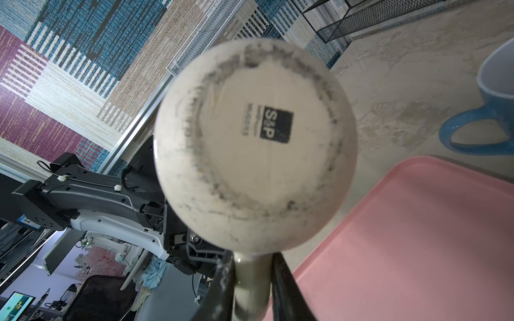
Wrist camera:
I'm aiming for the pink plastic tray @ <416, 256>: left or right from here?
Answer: right
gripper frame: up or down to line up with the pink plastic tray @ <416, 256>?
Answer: down
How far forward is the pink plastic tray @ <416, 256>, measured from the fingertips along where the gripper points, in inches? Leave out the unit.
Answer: 2.9
